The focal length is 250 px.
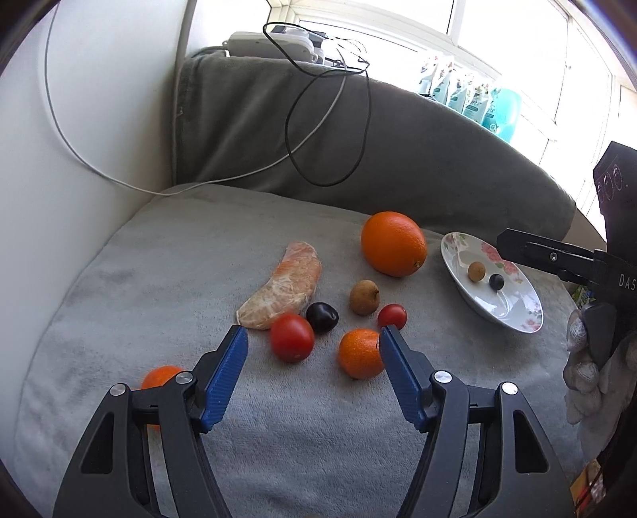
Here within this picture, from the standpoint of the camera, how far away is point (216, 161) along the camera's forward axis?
31.1cm

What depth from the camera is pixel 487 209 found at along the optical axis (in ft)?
1.139

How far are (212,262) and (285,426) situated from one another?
152 mm

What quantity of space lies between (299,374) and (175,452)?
11.7 cm

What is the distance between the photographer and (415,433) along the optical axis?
12.5cm

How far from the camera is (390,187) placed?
0.338 metres

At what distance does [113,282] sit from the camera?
0.163 metres

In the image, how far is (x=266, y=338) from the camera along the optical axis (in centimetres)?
16.7

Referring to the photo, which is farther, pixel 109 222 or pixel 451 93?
pixel 451 93

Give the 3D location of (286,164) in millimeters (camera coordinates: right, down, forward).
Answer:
(-39, -141, 320)

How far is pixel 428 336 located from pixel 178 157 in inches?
15.24

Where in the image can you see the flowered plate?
(530, 315)

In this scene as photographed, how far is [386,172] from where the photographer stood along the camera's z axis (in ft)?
1.058

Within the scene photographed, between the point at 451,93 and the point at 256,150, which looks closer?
the point at 256,150

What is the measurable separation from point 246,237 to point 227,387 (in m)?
0.183

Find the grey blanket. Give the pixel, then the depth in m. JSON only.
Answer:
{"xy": [159, 247], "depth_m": 0.207}

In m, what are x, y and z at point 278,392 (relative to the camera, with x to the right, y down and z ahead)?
(-0.023, 0.080, 0.138)

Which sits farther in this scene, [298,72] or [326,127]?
[326,127]

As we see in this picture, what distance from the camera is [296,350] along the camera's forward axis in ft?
0.489
